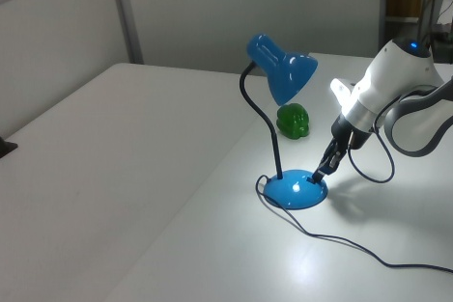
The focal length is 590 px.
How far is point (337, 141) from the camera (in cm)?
115.0
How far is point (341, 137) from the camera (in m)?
1.141
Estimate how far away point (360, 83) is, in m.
1.088
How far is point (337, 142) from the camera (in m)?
1.150
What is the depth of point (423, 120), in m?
0.965
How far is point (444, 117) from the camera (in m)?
0.958
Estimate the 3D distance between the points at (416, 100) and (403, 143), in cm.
7.3
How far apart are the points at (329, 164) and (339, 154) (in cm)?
2.8
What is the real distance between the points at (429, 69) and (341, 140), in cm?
21.6
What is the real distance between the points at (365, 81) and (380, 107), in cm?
5.4
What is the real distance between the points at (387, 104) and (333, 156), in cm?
15.5
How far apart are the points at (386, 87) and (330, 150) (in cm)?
19.5
